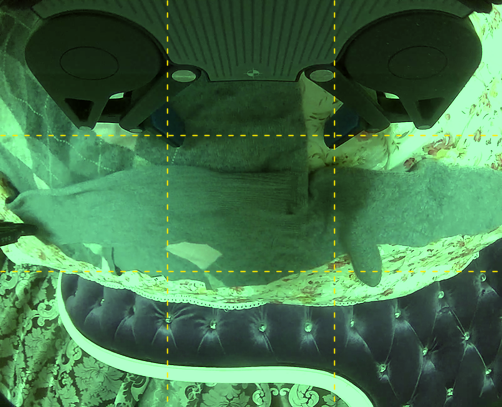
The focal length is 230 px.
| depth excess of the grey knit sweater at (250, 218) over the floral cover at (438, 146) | 6.5 centimetres |
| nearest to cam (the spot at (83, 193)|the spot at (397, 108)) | the spot at (397, 108) |
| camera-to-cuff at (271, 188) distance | 16.0 centimetres |
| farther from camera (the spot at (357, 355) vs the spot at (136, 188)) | the spot at (357, 355) |
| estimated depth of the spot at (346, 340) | 35.6 centimetres |
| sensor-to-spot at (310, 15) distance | 3.9 centimetres |
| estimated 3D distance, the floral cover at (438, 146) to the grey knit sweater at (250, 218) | 16.0 centimetres |
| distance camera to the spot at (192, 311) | 40.1 centimetres |
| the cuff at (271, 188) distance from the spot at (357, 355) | 39.8 centimetres |
